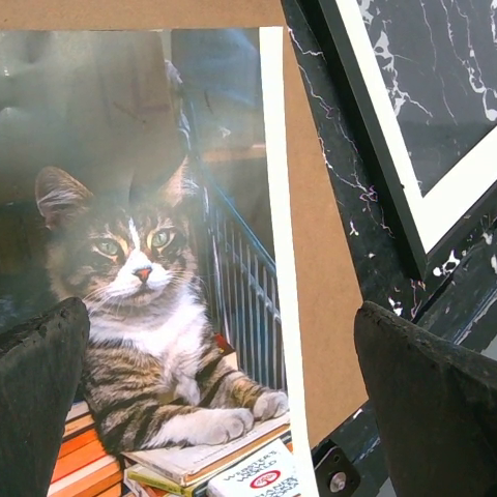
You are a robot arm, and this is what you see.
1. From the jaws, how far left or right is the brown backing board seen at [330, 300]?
About 9 cm right.
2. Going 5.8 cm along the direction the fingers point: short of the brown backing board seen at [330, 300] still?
yes
